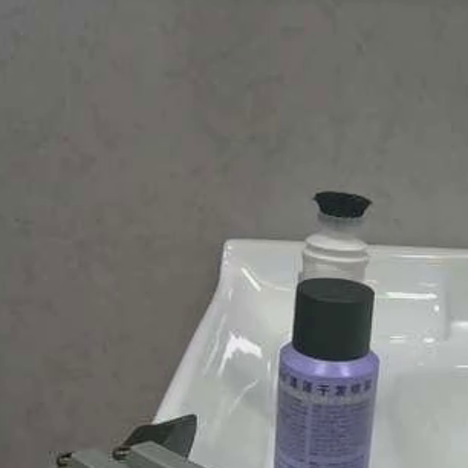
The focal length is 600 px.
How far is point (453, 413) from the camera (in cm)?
48.4
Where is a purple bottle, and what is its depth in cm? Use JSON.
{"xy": [329, 367], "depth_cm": 25.1}
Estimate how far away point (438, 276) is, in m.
0.551
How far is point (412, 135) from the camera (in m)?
0.538
